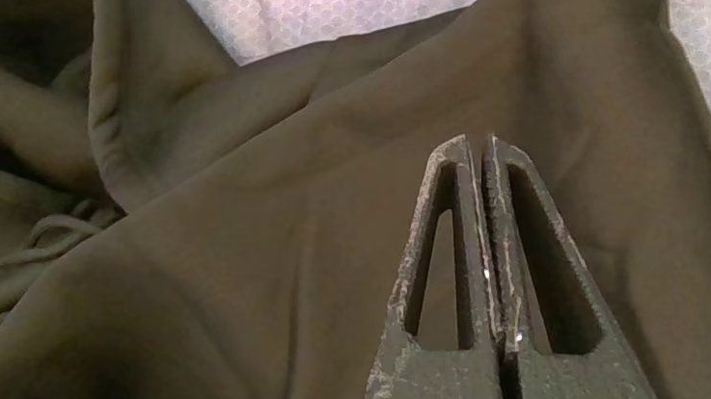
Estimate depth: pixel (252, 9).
Roughly 14.8in from the viewpoint.
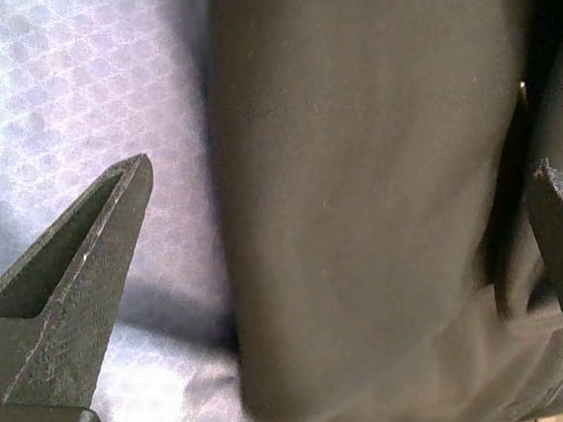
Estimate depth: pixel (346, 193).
Roughly 7.8in from the viewpoint.
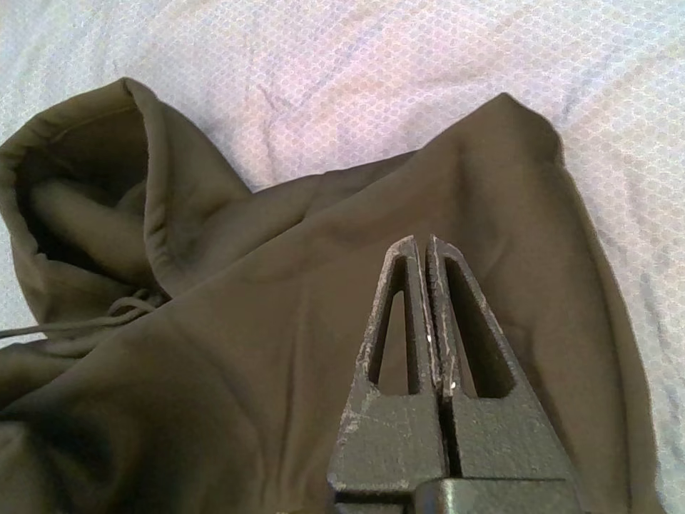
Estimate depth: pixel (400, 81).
Roughly 13.6in from the viewpoint.
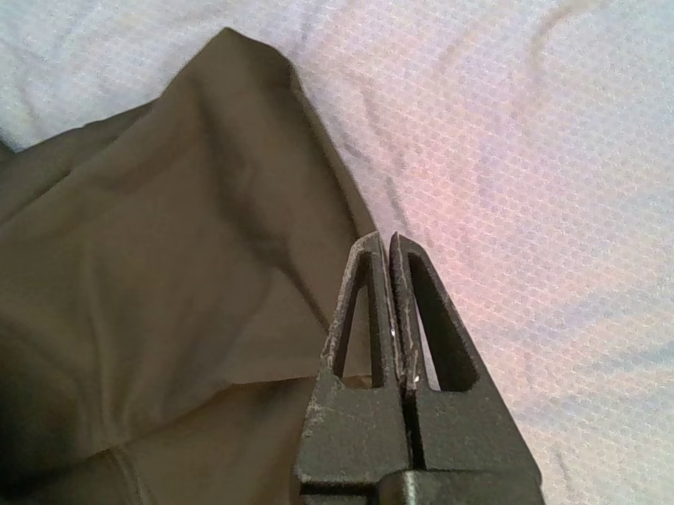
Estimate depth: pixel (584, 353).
Roughly 12.2in from the viewpoint.
